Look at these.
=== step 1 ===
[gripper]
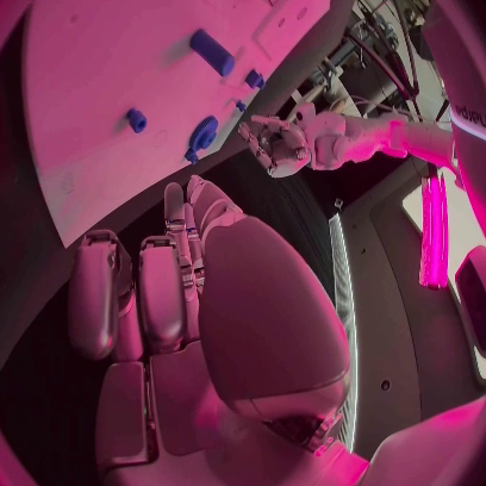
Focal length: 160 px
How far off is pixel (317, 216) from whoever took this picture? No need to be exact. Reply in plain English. Pixel (317, 216) has a depth from the camera of 255 centimetres.
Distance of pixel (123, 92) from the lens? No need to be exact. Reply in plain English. Along the camera's viewing axis, pixel (123, 92) is 8 centimetres out.
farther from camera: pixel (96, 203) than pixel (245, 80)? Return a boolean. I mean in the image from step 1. false
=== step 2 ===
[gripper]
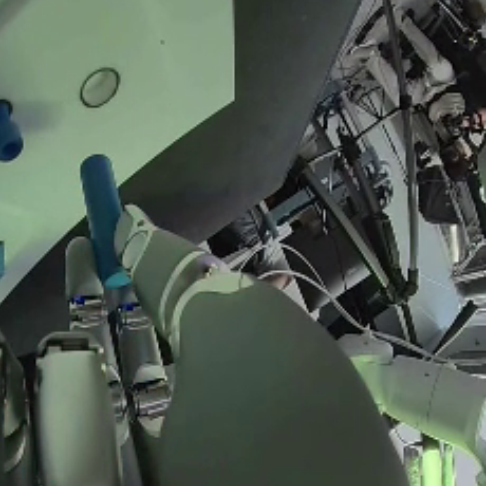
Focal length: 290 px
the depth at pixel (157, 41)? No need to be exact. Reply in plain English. The estimated depth of pixel (157, 41) from the camera is 14 centimetres.
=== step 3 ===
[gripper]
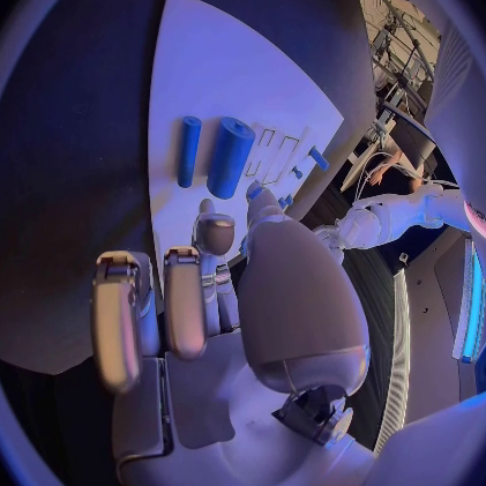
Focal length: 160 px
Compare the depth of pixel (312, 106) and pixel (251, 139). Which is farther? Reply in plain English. Of pixel (312, 106) and pixel (251, 139), the more remote from the camera is pixel (312, 106).
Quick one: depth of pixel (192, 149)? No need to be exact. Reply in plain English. Looking through the camera, pixel (192, 149) is about 11 centimetres away.
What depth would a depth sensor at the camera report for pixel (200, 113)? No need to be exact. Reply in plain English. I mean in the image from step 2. Pixel (200, 113) sits 23 centimetres from the camera.
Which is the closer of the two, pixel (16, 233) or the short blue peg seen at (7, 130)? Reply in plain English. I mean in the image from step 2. Between pixel (16, 233) and the short blue peg seen at (7, 130), the lens is nearest to the short blue peg seen at (7, 130).
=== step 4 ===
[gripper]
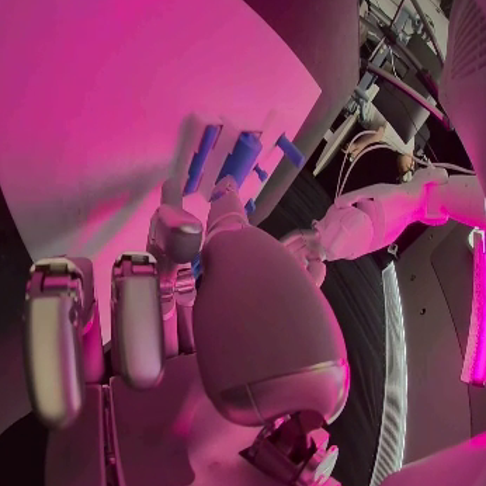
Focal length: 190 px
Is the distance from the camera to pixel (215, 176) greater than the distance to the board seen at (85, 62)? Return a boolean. true
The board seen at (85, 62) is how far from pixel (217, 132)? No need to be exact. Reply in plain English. The board seen at (85, 62) lies at a distance from pixel (217, 132) of about 9 centimetres.
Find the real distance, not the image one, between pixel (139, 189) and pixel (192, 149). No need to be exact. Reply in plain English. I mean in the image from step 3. Between pixel (139, 189) and pixel (192, 149), the distance is 6 centimetres.
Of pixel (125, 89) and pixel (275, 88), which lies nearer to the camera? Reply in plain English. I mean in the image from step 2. Between pixel (125, 89) and pixel (275, 88), the one more in the foreground is pixel (125, 89).
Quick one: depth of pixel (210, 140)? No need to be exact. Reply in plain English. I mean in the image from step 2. As far as I can tell, pixel (210, 140) is 28 centimetres from the camera.
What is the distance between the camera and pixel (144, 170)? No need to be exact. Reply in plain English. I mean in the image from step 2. Measured from the camera, pixel (144, 170) is 25 centimetres away.
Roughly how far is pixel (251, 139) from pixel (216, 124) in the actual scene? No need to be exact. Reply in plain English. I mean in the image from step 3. Taking depth into account, pixel (251, 139) and pixel (216, 124) are 3 centimetres apart.
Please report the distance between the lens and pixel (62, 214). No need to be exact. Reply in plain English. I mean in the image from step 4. Pixel (62, 214) lies at roughly 7 centimetres from the camera.
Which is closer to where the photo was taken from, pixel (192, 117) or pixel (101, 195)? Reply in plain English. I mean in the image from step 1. Of pixel (192, 117) and pixel (101, 195), the lower depth value goes to pixel (101, 195).
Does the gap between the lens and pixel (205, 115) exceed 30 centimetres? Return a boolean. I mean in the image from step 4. false
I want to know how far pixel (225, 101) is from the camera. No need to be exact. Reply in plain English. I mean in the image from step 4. From where the picture was taken, pixel (225, 101) is about 12 centimetres away.
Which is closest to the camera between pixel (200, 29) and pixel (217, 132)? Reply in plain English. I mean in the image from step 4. From the camera's viewpoint, the closer of pixel (200, 29) and pixel (217, 132) is pixel (200, 29).
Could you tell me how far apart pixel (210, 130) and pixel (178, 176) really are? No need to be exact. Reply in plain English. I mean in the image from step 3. Pixel (210, 130) and pixel (178, 176) sit about 4 centimetres from each other.
